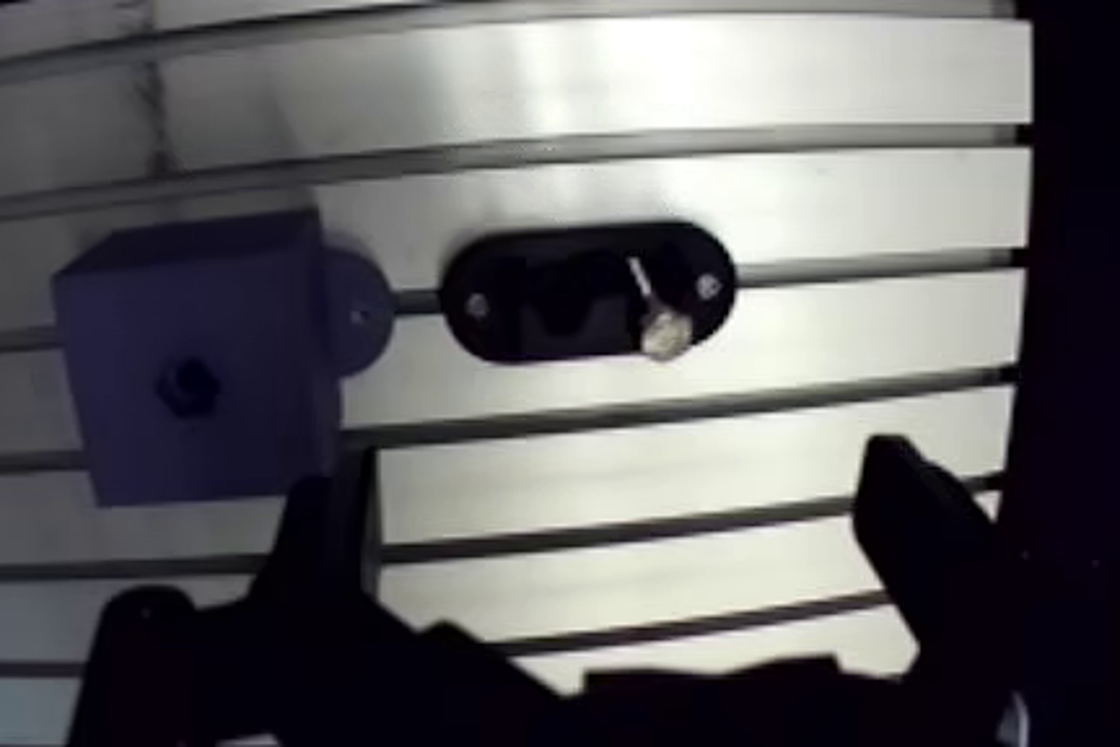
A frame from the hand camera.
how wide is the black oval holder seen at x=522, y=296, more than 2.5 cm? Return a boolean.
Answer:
True
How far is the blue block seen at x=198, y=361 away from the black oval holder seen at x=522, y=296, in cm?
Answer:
About 11.3 cm apart.
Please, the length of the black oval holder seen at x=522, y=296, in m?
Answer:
Estimated 0.104 m.
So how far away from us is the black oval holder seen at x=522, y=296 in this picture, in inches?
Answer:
About 13.4 in from the camera.
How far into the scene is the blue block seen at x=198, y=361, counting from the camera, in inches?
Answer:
Roughly 11.4 in from the viewpoint.
